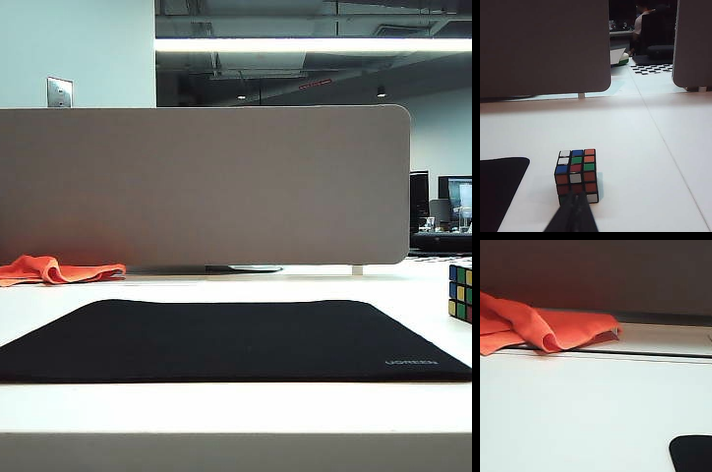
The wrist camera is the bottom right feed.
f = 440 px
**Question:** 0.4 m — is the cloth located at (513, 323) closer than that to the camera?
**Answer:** no

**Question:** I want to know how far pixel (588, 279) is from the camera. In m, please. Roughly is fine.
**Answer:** 0.70 m

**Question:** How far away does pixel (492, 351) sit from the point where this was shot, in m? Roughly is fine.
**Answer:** 0.59 m

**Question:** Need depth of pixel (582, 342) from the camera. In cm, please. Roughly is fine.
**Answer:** 63 cm

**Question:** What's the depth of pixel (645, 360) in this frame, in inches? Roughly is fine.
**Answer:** 24 in

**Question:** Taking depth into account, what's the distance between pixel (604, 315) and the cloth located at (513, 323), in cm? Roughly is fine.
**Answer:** 15 cm

